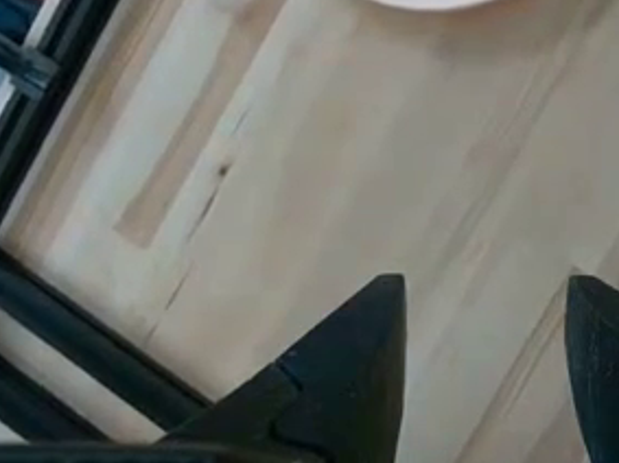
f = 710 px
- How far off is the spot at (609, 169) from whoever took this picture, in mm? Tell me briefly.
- From the lens, the spot at (609, 169) is about 341 millimetres away.
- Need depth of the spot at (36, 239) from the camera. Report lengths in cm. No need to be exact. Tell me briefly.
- The distance between the lens and the spot at (36, 239) is 46 centimetres.
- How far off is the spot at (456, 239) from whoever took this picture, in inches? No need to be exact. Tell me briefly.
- The camera sees the spot at (456, 239) at a depth of 15 inches.
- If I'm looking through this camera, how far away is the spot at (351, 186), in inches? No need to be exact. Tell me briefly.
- Seen from the camera, the spot at (351, 186) lies at a depth of 15 inches.
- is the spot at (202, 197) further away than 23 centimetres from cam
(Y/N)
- Y
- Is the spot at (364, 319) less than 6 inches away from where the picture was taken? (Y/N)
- Y
